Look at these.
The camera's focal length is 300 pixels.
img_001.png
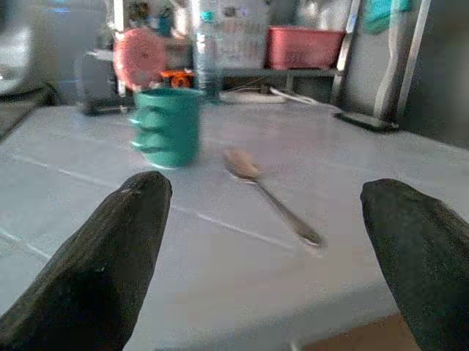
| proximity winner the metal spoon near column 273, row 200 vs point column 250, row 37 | metal spoon near column 273, row 200 |
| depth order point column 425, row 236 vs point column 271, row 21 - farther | point column 271, row 21 |
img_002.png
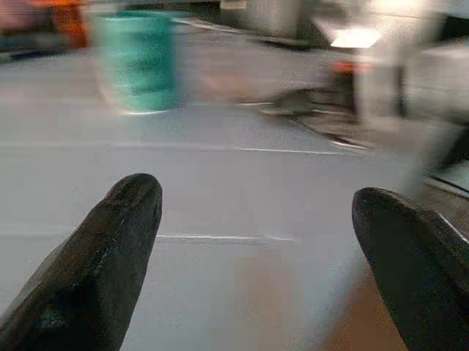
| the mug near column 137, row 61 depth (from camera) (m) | 0.268 |
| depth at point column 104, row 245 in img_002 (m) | 0.062 |
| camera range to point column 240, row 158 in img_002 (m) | 0.247 |
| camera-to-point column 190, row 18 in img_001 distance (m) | 0.817 |
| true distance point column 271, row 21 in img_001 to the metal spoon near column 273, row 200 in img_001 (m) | 0.729 |
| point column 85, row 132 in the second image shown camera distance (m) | 0.276 |
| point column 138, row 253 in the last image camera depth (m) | 0.078 |
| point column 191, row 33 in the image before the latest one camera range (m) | 0.838 |
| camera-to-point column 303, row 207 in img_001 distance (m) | 0.310 |
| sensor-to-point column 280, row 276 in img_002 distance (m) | 0.153 |
